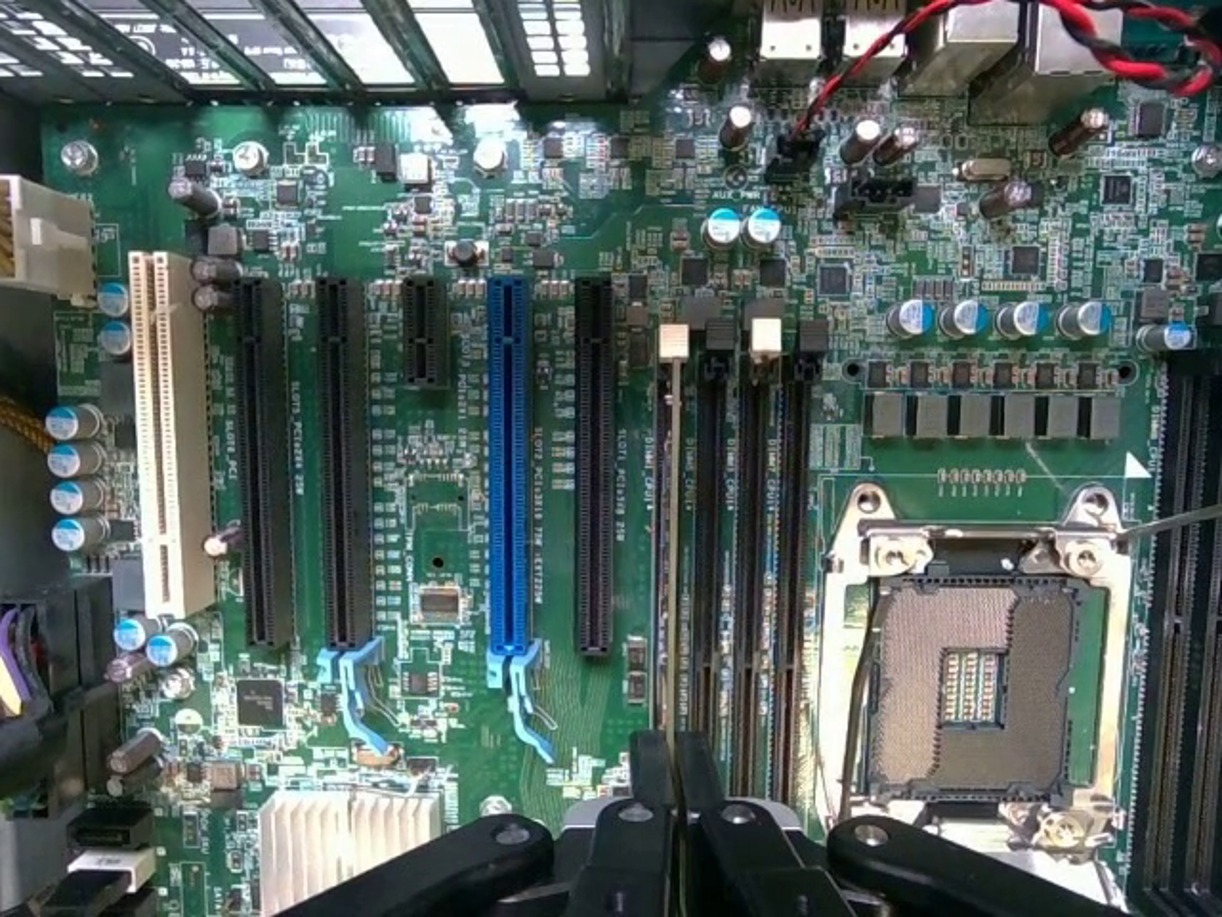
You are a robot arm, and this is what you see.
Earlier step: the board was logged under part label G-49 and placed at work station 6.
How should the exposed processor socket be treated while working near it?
Don't touch its delicate contacts.

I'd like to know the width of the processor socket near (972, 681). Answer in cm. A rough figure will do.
5 cm

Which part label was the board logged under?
The board was logged under part label G-49.

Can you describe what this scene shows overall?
A black gripper is reaching over a green circuit board inside a computer case. The board has long expansion slots in several colours, a row of memory slots and an open processor socket. A red and black twisted cable crosses the top right corner.

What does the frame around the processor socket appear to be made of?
Shiny metal

